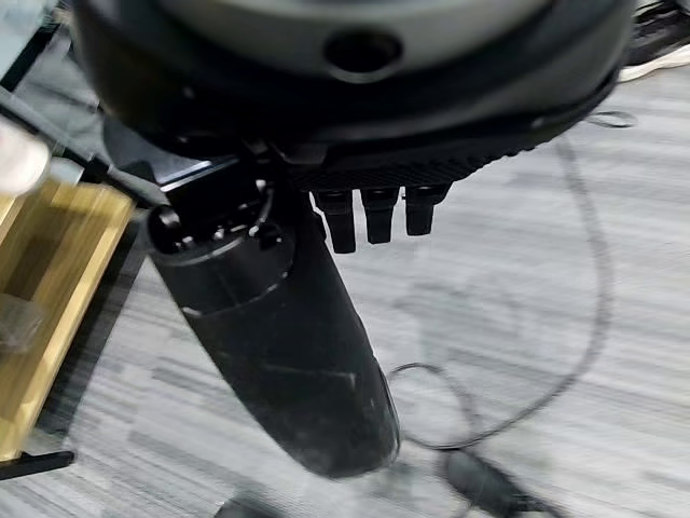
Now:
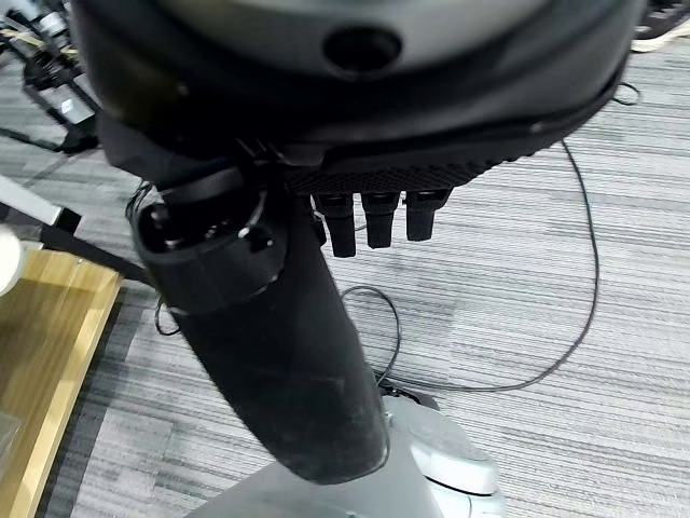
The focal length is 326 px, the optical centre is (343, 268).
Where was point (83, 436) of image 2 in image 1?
[97, 337]
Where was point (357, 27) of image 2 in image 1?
on the gripper
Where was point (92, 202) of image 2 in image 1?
hidden
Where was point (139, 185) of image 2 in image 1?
hidden
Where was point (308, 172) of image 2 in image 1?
on the gripper
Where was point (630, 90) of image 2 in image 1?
hidden
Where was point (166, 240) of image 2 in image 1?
on the gripper
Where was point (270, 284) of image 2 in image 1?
on the gripper
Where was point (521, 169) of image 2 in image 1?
hidden
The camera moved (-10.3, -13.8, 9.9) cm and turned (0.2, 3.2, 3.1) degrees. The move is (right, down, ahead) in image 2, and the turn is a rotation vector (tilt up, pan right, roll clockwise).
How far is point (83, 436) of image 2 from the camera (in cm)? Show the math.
Match in image 1: (97, 337)
Lens distortion: small
Corrected for the turn = (97, 337) rotated by (-0.2, -3.2, -3.1) degrees = (71, 356)
Disparity in y = 356 − 436 = -80 px
Pixels from centre = 356 − 268 = 88 px
Depth = (focal length × move down − pixels from centre × move ahead) / disparity = (326 × (-13.8) − 88 × 9.9) / (-80) = (-4498.8 − 871.2) / (-80) = -5370 / (-80) = 67.1 cm
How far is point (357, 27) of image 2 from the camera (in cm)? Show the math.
Match in image 1: it moves with the camera, so can't triangulate
Estimated depth ≈ 4.3 cm
